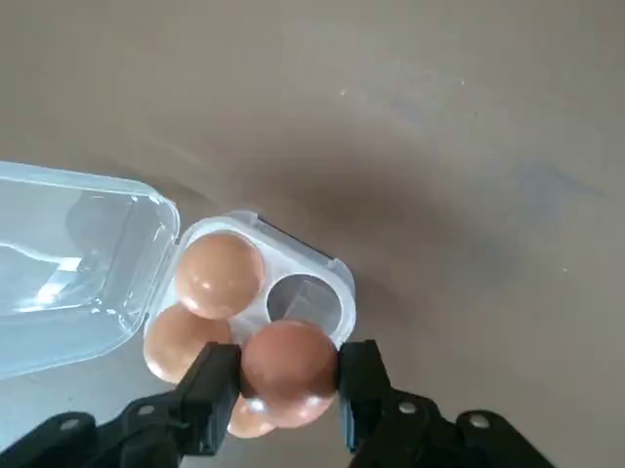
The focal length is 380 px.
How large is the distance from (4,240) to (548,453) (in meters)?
0.323

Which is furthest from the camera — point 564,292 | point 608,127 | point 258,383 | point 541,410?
point 541,410

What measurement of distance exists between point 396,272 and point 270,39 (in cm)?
14.6

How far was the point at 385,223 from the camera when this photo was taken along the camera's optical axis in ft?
0.707

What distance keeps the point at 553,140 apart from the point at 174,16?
0.210 meters

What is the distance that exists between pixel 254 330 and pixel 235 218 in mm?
64

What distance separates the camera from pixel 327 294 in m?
0.231

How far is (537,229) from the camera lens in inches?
8.04

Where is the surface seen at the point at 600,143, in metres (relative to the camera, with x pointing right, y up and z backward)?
(0.144, 0.048, -0.189)

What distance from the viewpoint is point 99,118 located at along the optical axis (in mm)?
224

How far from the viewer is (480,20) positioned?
0.182 m

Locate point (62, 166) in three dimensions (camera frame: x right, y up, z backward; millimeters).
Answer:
(-159, 45, -235)

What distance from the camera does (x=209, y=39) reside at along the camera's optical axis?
20.3 centimetres

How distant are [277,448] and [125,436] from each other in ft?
0.695

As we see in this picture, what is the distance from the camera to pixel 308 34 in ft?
0.641

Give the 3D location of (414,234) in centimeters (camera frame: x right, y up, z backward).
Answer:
(5.6, 0.2, -21.5)

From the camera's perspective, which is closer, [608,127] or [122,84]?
[608,127]

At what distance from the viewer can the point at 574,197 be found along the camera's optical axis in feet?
0.647

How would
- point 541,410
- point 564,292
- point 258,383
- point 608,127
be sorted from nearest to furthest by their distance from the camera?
point 258,383 → point 608,127 → point 564,292 → point 541,410

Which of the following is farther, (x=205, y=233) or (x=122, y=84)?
(x=122, y=84)

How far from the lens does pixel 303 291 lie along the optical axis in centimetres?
23.2

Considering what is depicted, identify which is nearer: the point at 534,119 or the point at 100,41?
the point at 534,119
